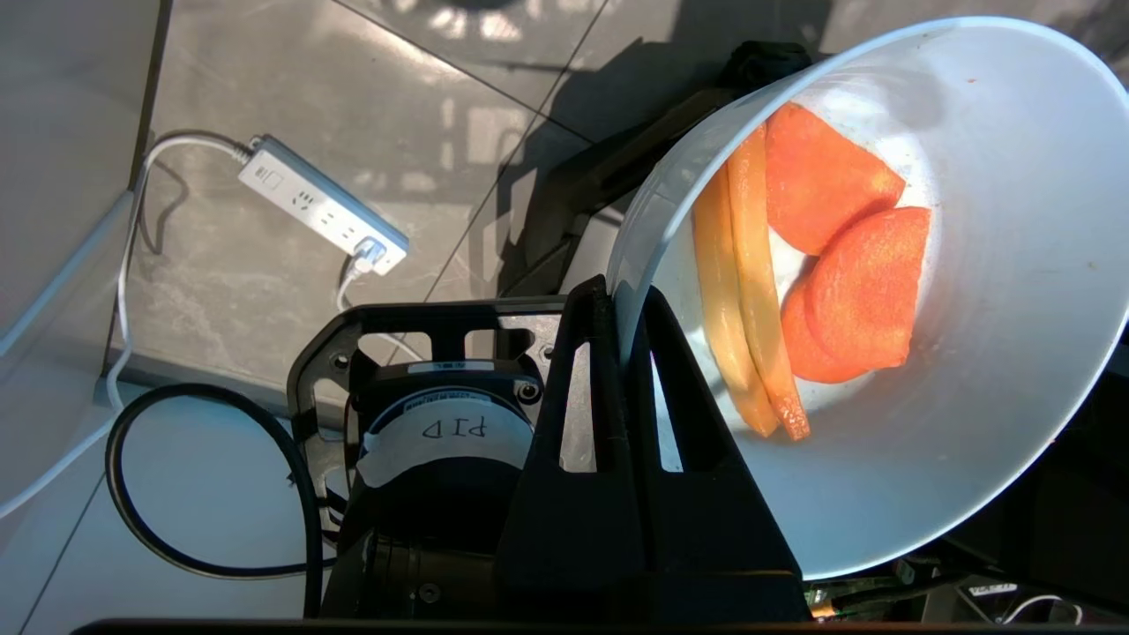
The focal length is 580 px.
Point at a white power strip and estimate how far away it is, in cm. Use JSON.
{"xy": [292, 183], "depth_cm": 68.2}
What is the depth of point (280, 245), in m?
0.77
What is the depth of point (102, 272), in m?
0.59
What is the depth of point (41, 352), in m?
0.51
